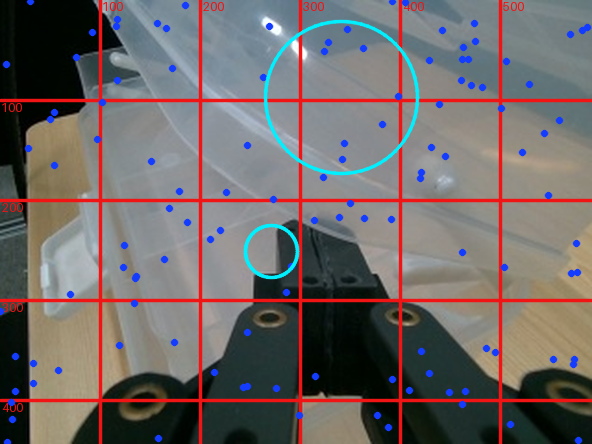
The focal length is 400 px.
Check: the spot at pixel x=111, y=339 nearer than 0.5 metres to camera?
Yes
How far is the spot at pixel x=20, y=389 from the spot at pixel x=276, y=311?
The vector from the spot at pixel x=20, y=389 to the spot at pixel x=276, y=311 has a length of 0.305 metres.
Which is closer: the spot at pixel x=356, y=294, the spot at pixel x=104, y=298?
When the spot at pixel x=356, y=294 and the spot at pixel x=104, y=298 are compared by distance to the camera, the closer is the spot at pixel x=356, y=294.
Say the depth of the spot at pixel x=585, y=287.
The spot at pixel x=585, y=287 is at a depth of 0.320 metres.
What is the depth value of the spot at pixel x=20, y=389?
The spot at pixel x=20, y=389 lies at roughly 0.281 metres from the camera.
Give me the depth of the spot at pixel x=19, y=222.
The estimated depth of the spot at pixel x=19, y=222 from the camera is 1.297 metres.
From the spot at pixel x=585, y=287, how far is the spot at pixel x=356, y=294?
Measured in 3D, the distance from the spot at pixel x=585, y=287 to the spot at pixel x=356, y=294 is 0.323 metres.
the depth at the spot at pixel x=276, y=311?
The spot at pixel x=276, y=311 sits 0.072 metres from the camera.
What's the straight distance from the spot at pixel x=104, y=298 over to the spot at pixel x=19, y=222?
The spot at pixel x=104, y=298 and the spot at pixel x=19, y=222 are 1.254 metres apart.
